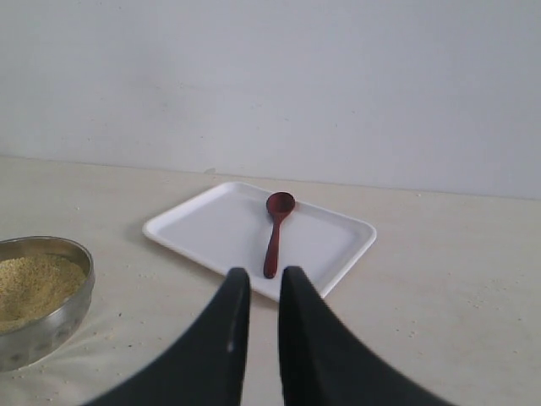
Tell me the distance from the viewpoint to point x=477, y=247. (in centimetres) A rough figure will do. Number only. 53
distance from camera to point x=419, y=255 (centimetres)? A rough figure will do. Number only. 51
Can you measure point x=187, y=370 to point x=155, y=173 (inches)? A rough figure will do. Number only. 27
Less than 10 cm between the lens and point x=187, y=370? yes
